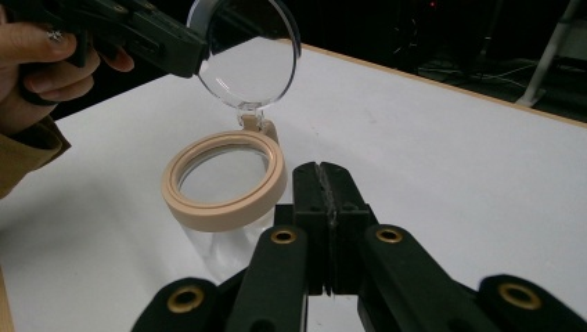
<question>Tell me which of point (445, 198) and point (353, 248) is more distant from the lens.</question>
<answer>point (445, 198)</answer>
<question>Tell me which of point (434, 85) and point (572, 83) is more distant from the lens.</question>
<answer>point (572, 83)</answer>
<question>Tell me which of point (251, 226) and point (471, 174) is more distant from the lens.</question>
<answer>point (471, 174)</answer>
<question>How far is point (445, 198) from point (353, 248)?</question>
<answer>232 mm</answer>
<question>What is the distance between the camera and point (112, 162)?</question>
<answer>355 mm</answer>
